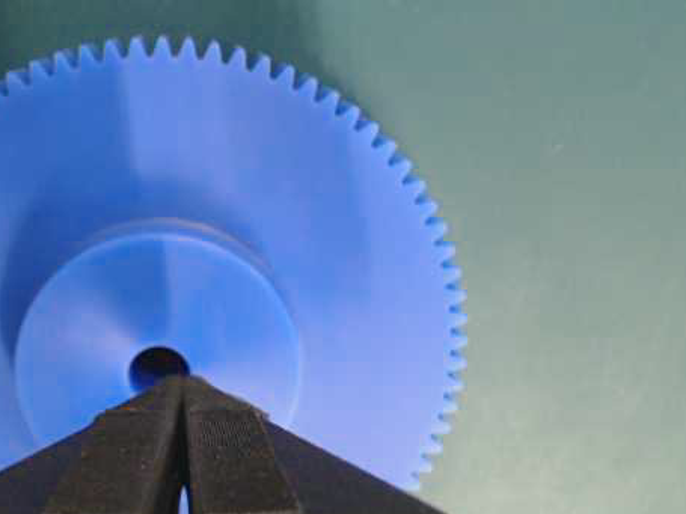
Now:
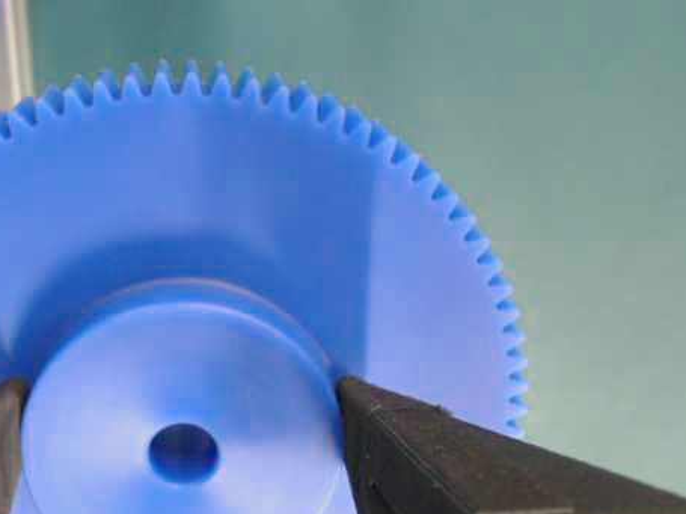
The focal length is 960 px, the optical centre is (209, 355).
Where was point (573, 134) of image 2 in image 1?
[586, 149]
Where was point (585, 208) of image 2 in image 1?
[614, 263]
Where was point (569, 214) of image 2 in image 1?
[589, 274]
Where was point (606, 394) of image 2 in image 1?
out of view
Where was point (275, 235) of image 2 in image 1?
out of view
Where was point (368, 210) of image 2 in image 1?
out of view
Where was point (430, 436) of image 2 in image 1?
on the gripper
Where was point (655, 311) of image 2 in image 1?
out of view
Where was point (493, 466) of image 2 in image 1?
on the gripper
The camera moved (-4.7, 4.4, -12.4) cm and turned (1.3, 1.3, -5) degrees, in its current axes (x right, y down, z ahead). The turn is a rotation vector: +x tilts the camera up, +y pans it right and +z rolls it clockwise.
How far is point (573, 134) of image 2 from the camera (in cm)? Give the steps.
In image 1: (586, 149)
Lens distortion: small
Without the rotation = (586, 149) rotated by (-1.3, -1.3, 5) degrees = (575, 206)
Shift in y = 206 − 134 = 72 px
Pixels from centre = 206 − 355 = -149 px
Depth = (focal length × move down − pixels from centre × move ahead) / shift = (960 × 4.4 − (-149) × (-12.4)) / 72 = (4224 − 1847.6) / 72 = 2376.4 / 72 = 33.0 cm
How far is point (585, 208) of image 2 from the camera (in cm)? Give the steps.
In image 1: (614, 263)
Lens distortion: small
Without the rotation = (614, 263) rotated by (-1.3, -1.3, 5) degrees = (593, 320)
Shift in y = 320 − 208 = 112 px
Pixels from centre = 320 − 355 = -35 px
Depth = (focal length × move down − pixels from centre × move ahead) / shift = (960 × 4.4 − (-35) × (-12.4)) / 112 = (4224 − 434) / 112 = 3790 / 112 = 33.8 cm
